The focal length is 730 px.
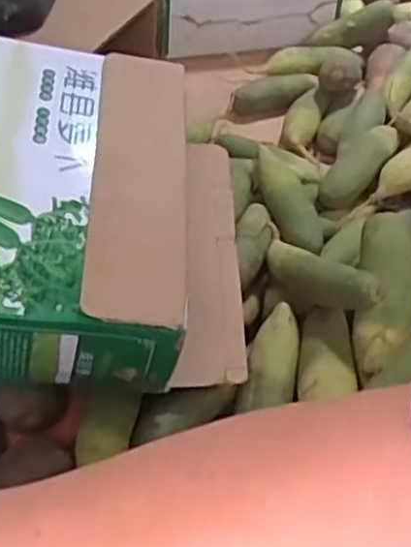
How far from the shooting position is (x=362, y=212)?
1.03 meters

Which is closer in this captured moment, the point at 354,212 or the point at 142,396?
the point at 142,396

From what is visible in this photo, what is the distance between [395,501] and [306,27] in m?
1.28

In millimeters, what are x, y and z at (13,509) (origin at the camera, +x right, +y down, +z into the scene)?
(-66, 81, 259)

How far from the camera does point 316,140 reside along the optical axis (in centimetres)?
118.1

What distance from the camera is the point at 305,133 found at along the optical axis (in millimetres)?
1202

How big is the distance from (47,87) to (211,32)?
0.66m

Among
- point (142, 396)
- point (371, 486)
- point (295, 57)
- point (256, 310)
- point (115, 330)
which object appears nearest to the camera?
point (371, 486)

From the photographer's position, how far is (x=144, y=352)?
26.83 inches

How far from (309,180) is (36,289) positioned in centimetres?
53.6

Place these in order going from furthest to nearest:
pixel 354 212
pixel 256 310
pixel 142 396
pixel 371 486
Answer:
pixel 354 212
pixel 256 310
pixel 142 396
pixel 371 486

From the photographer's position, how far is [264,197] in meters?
1.01

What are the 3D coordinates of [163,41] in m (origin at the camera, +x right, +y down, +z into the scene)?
(-0.079, -0.433, 1.334)

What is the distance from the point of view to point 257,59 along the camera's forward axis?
1.41m

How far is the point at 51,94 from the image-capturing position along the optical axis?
0.78 meters

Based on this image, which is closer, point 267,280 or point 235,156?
point 267,280

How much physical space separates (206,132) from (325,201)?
248 millimetres

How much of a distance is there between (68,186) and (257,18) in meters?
0.79

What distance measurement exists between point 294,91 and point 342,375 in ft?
2.20

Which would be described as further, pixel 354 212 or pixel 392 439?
pixel 354 212

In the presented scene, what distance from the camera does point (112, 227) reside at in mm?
725

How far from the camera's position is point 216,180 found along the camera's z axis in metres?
0.93

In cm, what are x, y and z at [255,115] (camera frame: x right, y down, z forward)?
(8.7, -27.6, 125.8)
